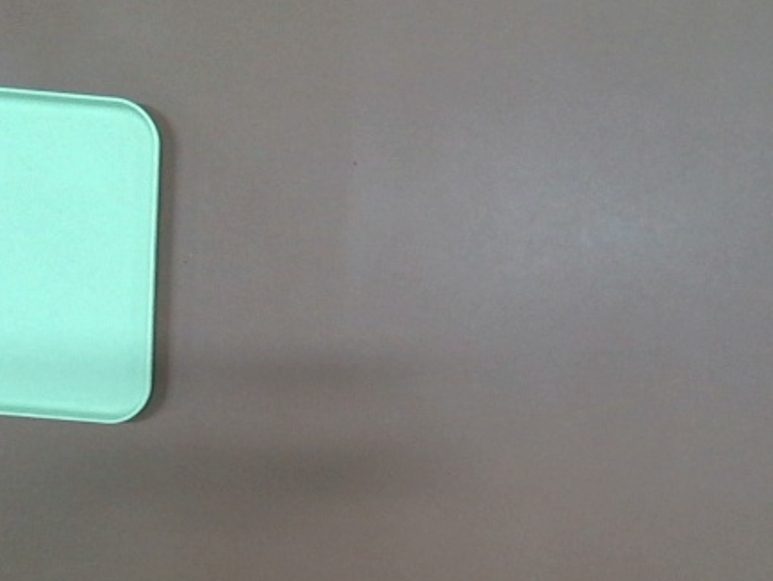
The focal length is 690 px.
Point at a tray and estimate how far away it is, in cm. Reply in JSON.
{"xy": [18, 193], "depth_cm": 56.2}
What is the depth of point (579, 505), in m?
0.605
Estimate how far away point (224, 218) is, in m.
0.572
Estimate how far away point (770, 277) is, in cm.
58.2
